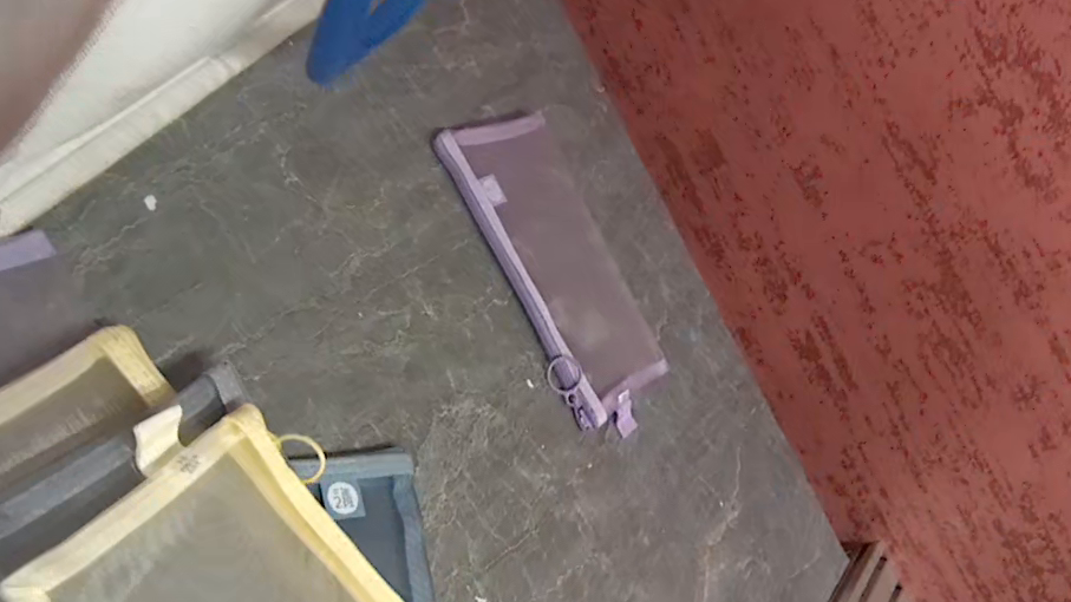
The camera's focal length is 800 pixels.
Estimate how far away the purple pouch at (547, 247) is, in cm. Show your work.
Physical size ≈ 23.0 cm
Opposite edges: (485, 123), (635, 424)
Size in the image = √((635 - 485)² + (424 - 123)²) = 336 px
Distance = focal length × physical size / size in the image = 800 × 23.0 / 336 = 54.8 cm
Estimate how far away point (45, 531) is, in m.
0.274
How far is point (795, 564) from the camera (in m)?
0.655
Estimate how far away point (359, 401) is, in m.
0.419
